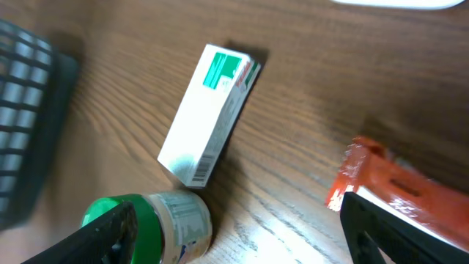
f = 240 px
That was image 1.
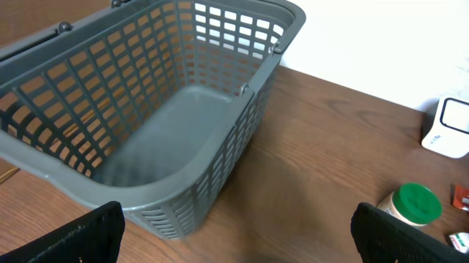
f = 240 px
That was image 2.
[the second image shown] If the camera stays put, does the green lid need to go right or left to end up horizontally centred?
left

